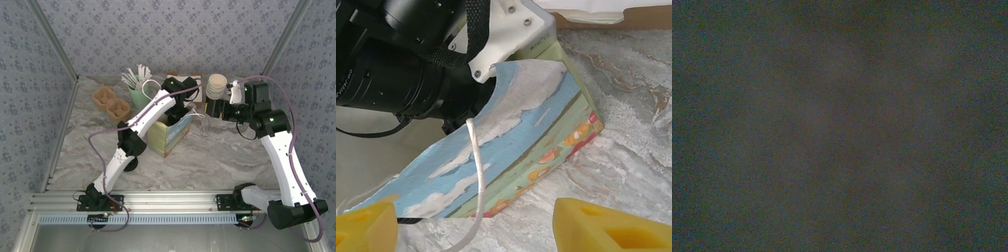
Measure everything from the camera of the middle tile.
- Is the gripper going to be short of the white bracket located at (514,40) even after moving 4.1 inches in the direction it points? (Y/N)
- Y
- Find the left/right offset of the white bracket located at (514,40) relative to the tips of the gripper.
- Close to 33 millimetres to the right.
